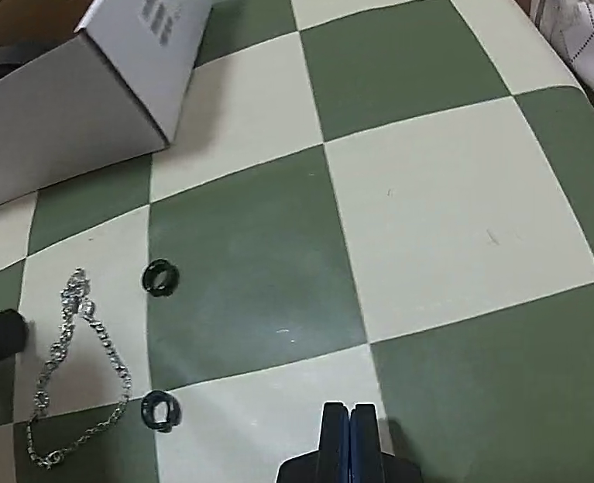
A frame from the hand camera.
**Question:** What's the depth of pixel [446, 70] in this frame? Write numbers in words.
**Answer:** eighteen centimetres

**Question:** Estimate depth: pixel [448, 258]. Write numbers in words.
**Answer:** fourteen centimetres

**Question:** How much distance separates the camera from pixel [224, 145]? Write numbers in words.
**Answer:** twenty centimetres

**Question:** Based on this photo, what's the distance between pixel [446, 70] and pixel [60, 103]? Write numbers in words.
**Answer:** sixteen centimetres

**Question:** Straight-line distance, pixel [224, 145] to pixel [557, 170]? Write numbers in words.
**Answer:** thirteen centimetres

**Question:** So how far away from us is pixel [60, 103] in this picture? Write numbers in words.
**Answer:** eighteen centimetres

